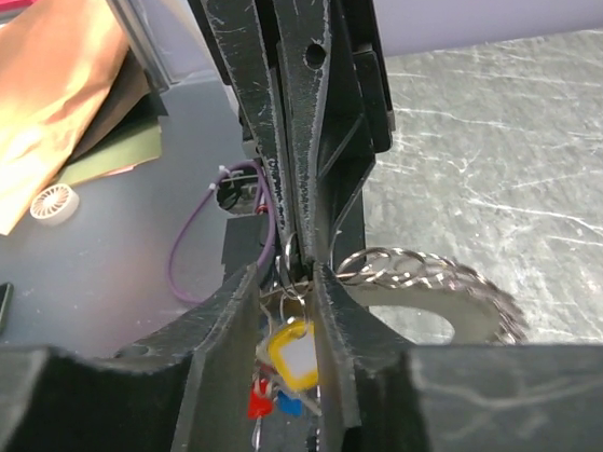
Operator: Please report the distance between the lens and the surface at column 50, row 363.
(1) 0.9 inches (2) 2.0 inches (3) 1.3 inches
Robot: 3
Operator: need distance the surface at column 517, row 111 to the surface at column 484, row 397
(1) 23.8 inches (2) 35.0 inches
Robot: 1
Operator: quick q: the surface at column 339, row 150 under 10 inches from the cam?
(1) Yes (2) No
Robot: 1
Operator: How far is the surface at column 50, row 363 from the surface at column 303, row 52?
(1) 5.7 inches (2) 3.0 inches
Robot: 1
